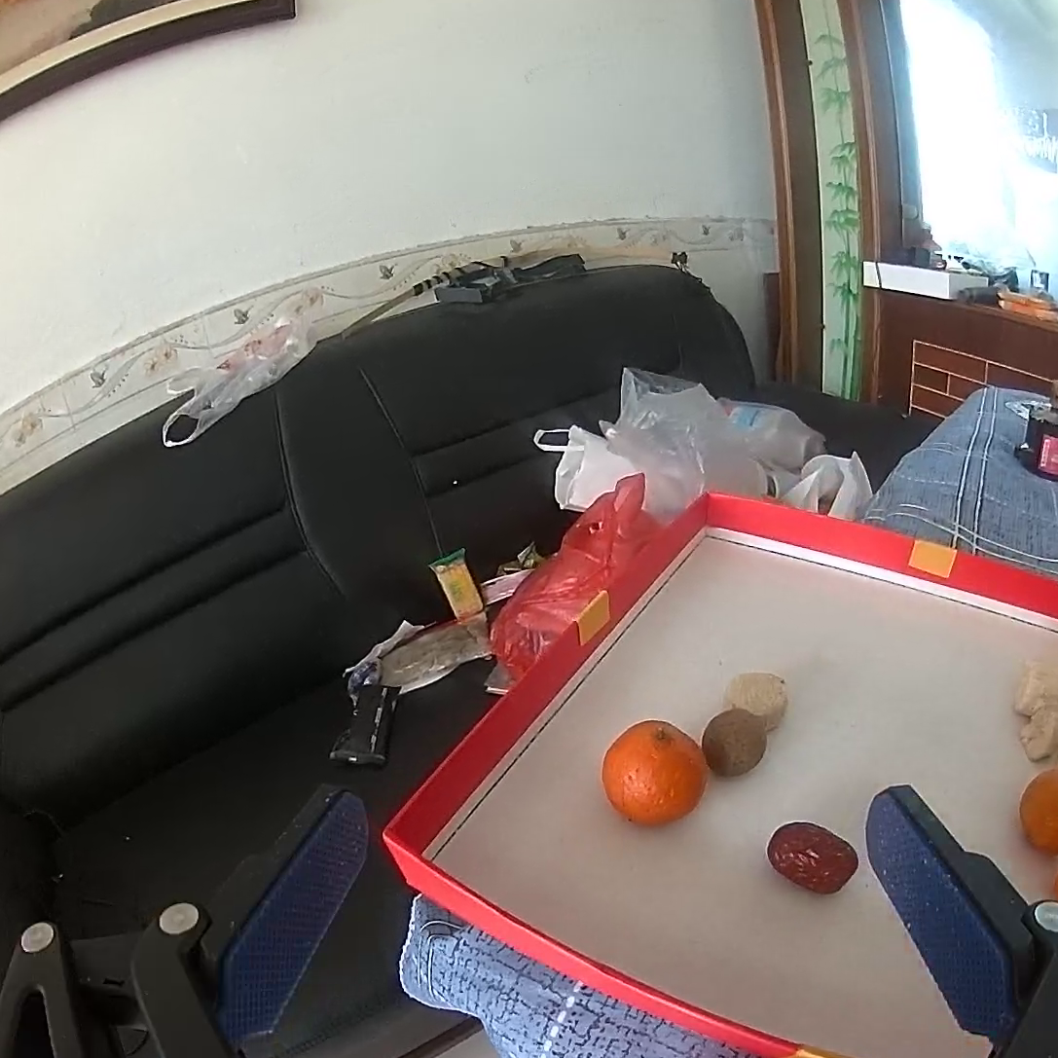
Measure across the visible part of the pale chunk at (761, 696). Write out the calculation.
Physical span ≈ 2.3 cm
Edge pixels: (730, 681), (786, 709)
Span in pixels = sqrt((786 - 730)^2 + (709 - 681)^2) = 63 px
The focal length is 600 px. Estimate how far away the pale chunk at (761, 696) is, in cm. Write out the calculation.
Depth = focal length * physical span / span in pixels = 600 * 2.3 / 63 = 21.9 cm
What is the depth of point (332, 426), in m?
0.81
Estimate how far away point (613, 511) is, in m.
0.73
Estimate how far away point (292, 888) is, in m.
0.07
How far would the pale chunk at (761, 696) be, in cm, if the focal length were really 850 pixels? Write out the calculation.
Depth = focal length * physical span / span in pixels = 850 * 2.3 / 63 = 31.0 cm
